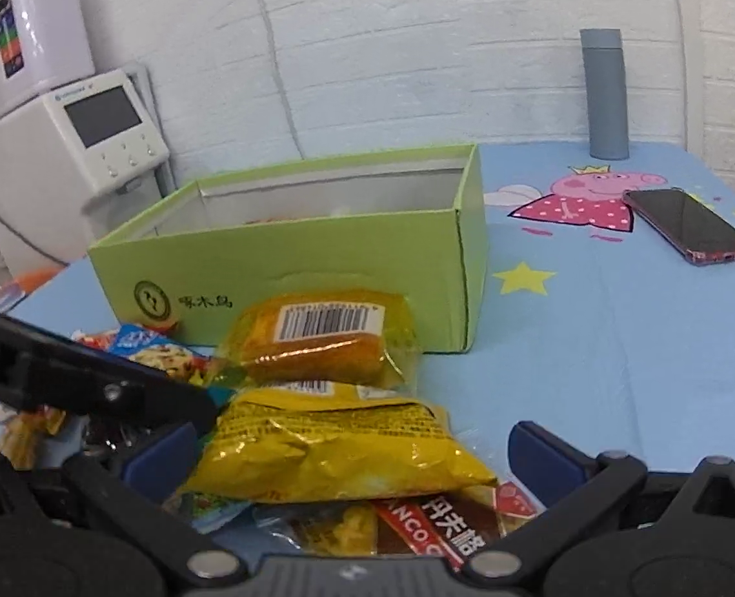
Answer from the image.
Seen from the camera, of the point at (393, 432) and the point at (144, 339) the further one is the point at (144, 339).
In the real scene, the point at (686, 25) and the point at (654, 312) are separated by 559 mm, point to point.
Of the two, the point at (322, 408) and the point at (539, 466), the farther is the point at (322, 408).
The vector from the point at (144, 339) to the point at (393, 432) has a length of 173 mm.
